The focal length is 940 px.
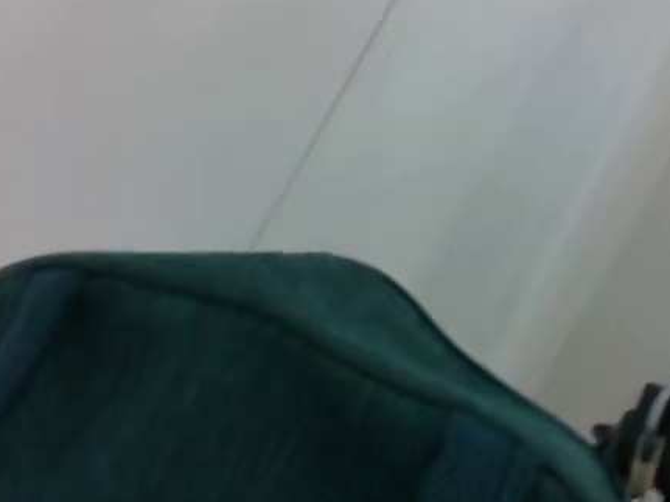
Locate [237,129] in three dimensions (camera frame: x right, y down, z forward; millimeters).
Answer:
(-64, -79, 630)

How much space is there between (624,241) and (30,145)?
125.5cm

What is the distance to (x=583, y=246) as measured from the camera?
4.630 ft

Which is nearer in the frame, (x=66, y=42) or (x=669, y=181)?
(x=66, y=42)

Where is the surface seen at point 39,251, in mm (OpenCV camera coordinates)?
(-164, 0, 539)

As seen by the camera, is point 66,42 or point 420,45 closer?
point 66,42

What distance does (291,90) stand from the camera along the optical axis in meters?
0.659

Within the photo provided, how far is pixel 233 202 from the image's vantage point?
0.665 metres

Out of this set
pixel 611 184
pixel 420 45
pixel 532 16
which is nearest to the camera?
pixel 420 45

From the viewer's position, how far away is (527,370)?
147.7cm

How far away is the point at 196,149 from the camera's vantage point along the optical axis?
608mm

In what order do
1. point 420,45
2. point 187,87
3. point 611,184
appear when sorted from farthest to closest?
1. point 611,184
2. point 420,45
3. point 187,87

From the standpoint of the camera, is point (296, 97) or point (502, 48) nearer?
point (296, 97)

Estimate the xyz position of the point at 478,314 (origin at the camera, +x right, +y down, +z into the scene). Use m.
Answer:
(0.177, 0.079, 1.164)

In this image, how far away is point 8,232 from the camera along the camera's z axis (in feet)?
1.692

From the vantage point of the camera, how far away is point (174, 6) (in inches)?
21.21

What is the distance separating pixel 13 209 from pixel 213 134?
0.486ft

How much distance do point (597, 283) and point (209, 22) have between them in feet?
3.751

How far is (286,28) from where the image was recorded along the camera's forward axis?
62.3 cm

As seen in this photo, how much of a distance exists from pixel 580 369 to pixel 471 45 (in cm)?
85.5

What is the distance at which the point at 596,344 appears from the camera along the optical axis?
5.084 feet

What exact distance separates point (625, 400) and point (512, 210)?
0.586 meters

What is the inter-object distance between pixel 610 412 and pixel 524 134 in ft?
2.242
